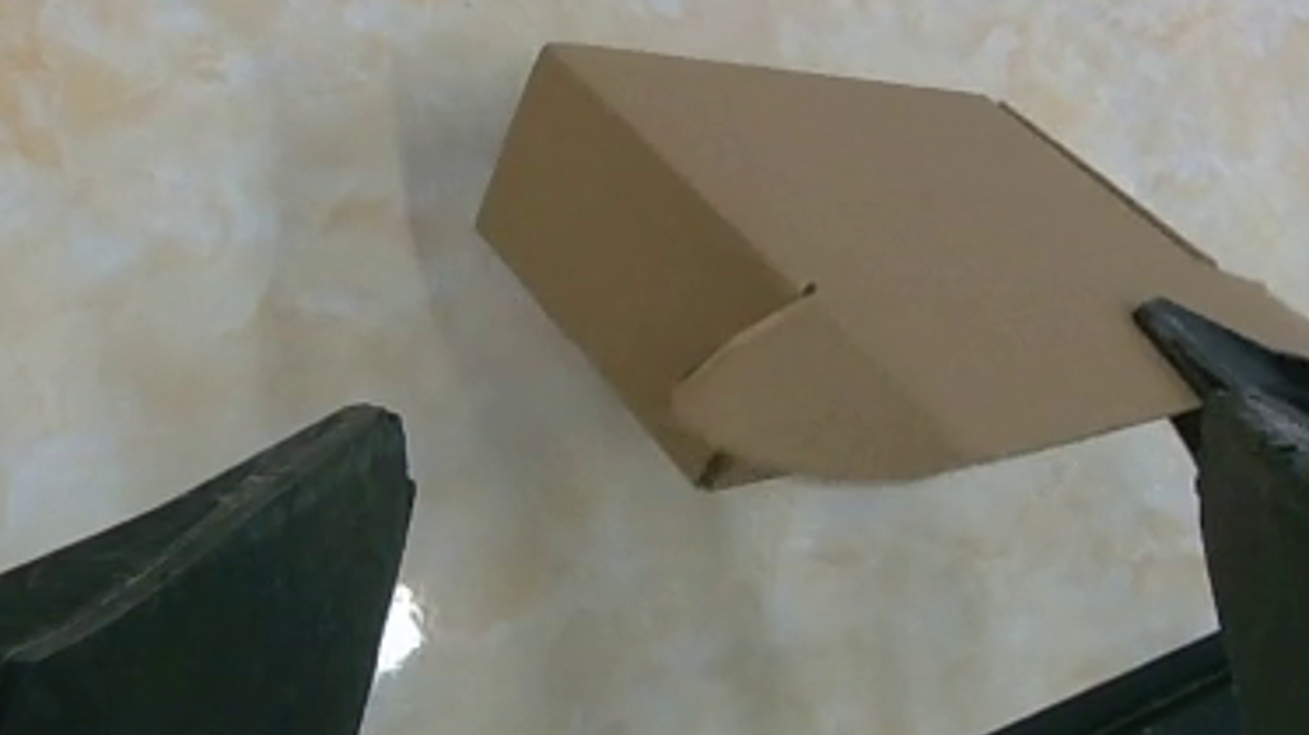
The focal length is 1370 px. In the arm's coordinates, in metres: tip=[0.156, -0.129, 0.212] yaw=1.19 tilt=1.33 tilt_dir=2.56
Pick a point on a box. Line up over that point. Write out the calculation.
Box: pixel (845, 281)
Where the gripper would land: (223, 623)
Offset right in the image ≈ 0.072 m
Offset up in the image ≈ 0.058 m
Image right, in the arm's axes = (cos(yaw), sin(yaw)) = (cos(1.19), sin(1.19)) = (0.372, 0.928)
Image up, in the arm's axes = (-sin(yaw), cos(yaw)) = (-0.928, 0.372)
Move = offset right × image right + offset up × image up = 0.072 × (0.372, 0.928) + 0.058 × (-0.928, 0.372) = (-0.027, 0.088) m
New position = tip + move = (0.156, -0.129) + (-0.027, 0.088) = (0.129, -0.041) m
Distance to move = √((-0.027)² + 0.088²) = 0.092 m
Lined up before moving (within 0.02 m)? 0.092 ≥ 0.02, so no
